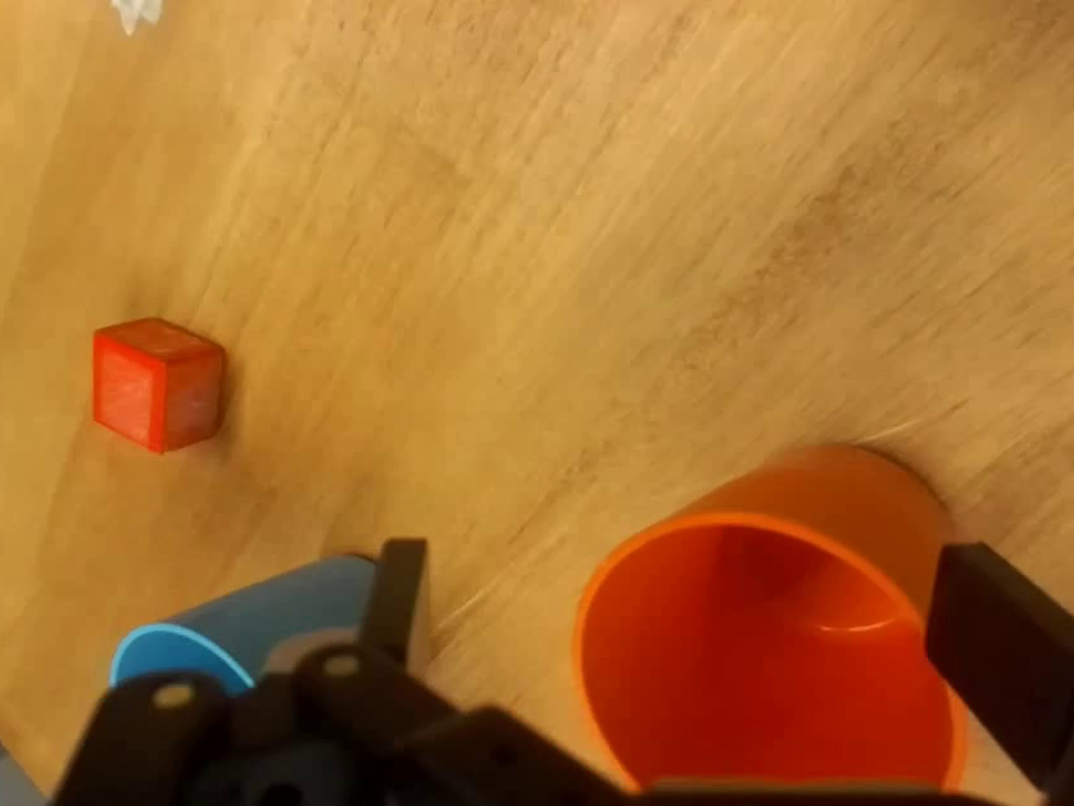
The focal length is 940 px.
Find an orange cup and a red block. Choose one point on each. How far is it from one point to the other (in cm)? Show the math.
Orange cup: at (756, 675), depth ≈ 24.5 cm
Red block: at (157, 363), depth ≈ 32.2 cm
Difference in the image plane ≈ 20.5 cm
Depth difference = 32.2 - 24.5 = 7.7 cm
Straight-line distance = √(difference in the image plane² + depth difference²) = √(20.5² + 7.7²) = 21.9 cm
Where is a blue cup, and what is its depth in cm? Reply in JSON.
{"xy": [220, 639], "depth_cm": 26.7}
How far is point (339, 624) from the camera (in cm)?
30.1
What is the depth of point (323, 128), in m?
0.29
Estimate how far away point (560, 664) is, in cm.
31.0
